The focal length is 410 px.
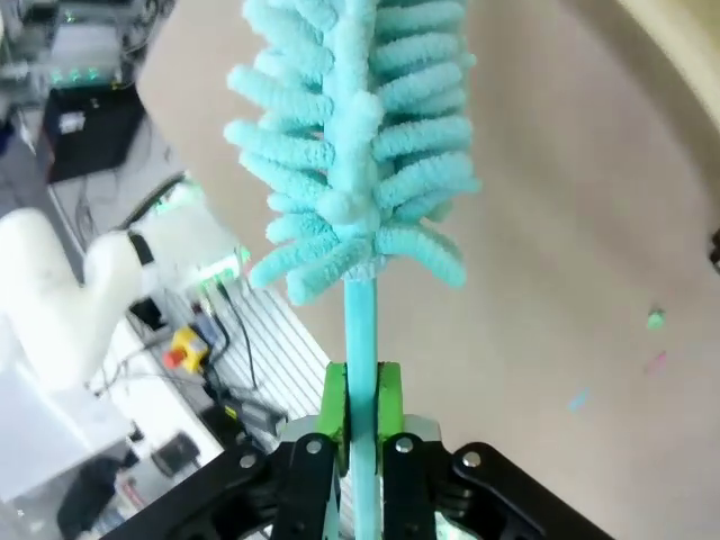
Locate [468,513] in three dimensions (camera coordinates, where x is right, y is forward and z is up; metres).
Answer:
(0.028, 0.088, -0.059)

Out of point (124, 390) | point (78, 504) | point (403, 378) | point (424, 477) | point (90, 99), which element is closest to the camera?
point (424, 477)

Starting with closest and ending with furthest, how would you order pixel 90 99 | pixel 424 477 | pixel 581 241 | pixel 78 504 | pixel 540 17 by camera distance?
pixel 424 477, pixel 540 17, pixel 581 241, pixel 78 504, pixel 90 99

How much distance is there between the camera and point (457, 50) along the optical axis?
102 mm

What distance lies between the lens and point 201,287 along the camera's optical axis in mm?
662

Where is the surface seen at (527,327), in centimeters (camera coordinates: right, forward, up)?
(15.8, 35.7, -4.6)

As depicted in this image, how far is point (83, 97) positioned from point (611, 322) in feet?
6.84

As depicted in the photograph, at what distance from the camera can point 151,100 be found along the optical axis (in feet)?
1.57

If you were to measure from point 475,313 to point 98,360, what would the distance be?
1.554 ft

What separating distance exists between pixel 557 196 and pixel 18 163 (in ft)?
14.37

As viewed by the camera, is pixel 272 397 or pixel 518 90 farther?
pixel 272 397

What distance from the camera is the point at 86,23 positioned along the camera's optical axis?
128.4 cm

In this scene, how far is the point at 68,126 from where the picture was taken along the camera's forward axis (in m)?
1.39

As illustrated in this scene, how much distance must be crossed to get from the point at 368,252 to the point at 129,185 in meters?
2.23

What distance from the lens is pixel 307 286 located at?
103mm

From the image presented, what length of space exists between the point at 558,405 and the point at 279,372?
53.0 centimetres

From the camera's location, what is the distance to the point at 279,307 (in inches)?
27.11

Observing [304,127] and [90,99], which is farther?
[90,99]

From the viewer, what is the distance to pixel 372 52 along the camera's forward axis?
3.85 inches

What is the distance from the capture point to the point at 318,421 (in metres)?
0.11

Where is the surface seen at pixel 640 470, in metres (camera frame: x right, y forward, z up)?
(0.316, 0.340, -0.215)

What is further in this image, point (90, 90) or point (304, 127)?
point (90, 90)

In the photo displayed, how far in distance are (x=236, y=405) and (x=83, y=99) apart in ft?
5.30
